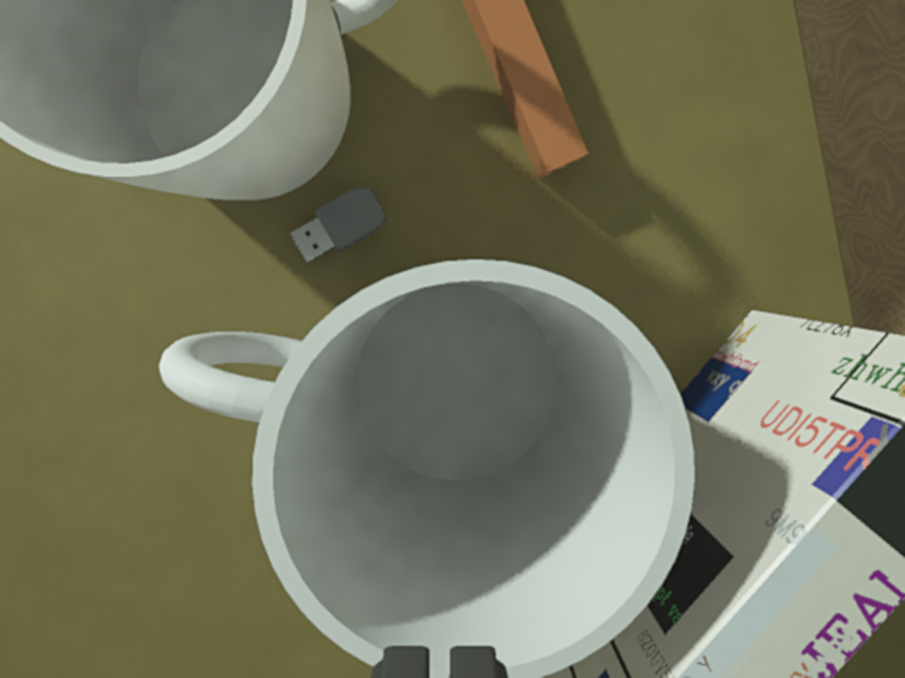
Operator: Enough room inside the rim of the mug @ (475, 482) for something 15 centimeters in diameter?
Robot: no
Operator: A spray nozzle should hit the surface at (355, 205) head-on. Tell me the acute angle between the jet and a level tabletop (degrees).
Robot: 87
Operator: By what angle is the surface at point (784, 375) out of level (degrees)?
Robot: 90
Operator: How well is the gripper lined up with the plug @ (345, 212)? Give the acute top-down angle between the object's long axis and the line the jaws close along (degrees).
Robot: 30
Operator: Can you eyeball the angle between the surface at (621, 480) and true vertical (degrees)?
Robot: 2
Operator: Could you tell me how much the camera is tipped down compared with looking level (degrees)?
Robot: 83
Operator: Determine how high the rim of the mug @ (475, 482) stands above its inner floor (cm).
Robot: 12
